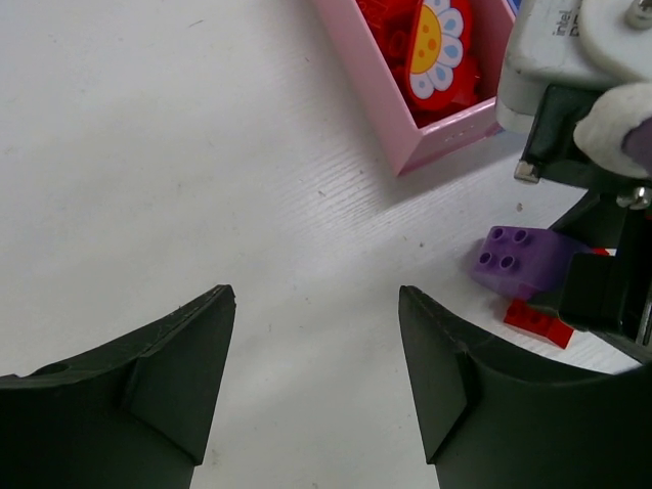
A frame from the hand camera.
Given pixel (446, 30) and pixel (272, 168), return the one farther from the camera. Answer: Pixel (272, 168) is the more distant one.
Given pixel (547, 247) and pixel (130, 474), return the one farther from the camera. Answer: Pixel (547, 247) is the more distant one.
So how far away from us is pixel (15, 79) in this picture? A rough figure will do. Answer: Around 271 mm.
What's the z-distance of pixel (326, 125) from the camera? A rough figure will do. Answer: Close to 269 mm.
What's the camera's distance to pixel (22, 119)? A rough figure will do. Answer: It's about 268 mm away.
